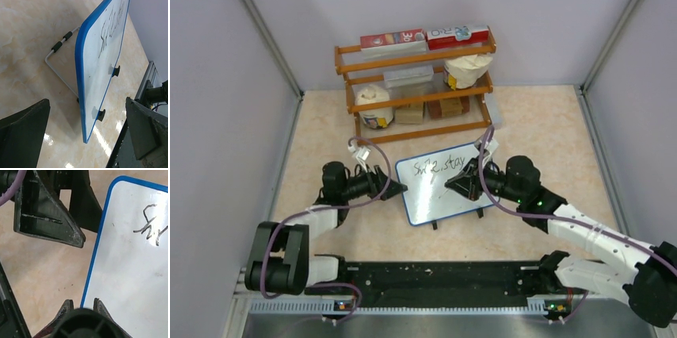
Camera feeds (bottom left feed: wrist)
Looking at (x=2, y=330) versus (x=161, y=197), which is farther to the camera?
(x=2, y=330)

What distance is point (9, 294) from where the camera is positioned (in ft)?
1.610

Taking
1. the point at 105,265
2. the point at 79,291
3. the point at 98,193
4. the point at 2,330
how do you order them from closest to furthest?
the point at 105,265 → the point at 79,291 → the point at 2,330 → the point at 98,193

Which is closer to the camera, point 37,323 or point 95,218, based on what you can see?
point 95,218

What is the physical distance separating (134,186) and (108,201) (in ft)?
0.141

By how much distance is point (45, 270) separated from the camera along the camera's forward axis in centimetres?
47.1

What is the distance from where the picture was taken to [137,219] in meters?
0.262

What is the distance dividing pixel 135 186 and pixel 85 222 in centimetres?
12.0

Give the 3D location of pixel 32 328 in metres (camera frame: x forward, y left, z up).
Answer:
(0.417, 0.091, -0.133)

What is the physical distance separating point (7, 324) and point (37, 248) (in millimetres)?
166

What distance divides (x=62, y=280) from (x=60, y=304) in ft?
0.154

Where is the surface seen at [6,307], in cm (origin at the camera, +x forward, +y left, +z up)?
(46.1, 15.2, -10.6)

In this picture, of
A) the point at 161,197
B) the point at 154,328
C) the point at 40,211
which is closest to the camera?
the point at 161,197

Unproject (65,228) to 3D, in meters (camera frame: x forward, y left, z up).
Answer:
(0.277, 0.021, 0.028)

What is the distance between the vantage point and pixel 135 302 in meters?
0.274

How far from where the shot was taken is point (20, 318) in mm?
445

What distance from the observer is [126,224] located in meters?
0.277

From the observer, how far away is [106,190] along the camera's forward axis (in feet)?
1.651

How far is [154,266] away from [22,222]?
16.1 centimetres

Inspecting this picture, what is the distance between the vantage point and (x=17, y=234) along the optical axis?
571 mm

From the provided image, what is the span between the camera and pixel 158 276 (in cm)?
24.9

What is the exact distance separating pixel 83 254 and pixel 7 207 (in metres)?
0.314
